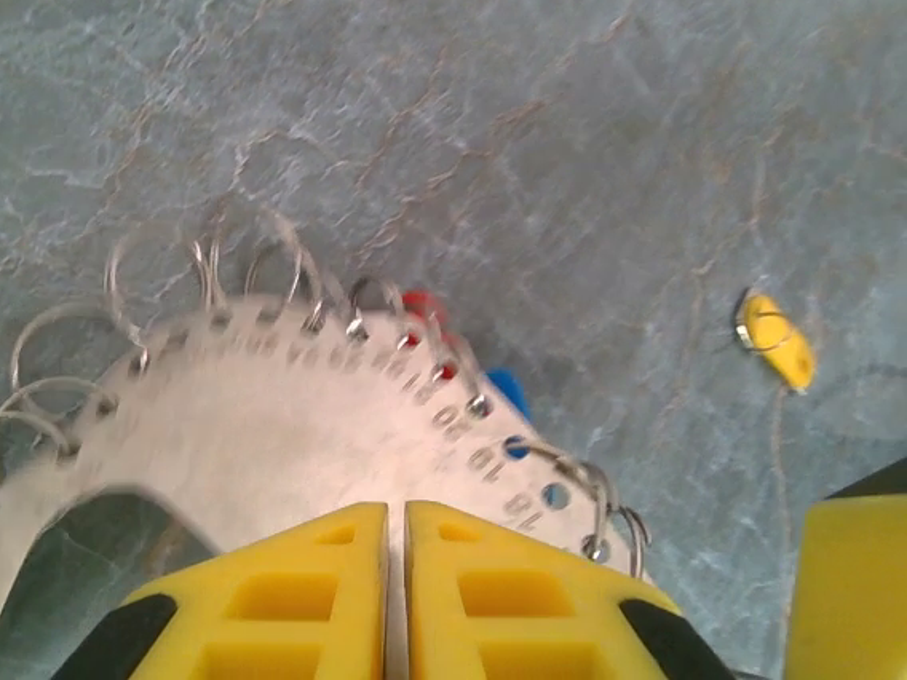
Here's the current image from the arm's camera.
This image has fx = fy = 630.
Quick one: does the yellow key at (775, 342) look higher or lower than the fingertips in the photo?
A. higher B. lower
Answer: A
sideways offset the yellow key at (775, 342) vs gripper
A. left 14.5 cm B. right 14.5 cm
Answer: B
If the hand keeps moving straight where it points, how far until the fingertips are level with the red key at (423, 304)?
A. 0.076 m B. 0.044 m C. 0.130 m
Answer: A
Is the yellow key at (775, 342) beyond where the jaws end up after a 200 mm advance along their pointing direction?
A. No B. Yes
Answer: A
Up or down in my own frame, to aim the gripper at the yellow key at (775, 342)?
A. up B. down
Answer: B
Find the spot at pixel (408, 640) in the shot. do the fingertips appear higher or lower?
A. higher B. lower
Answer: A
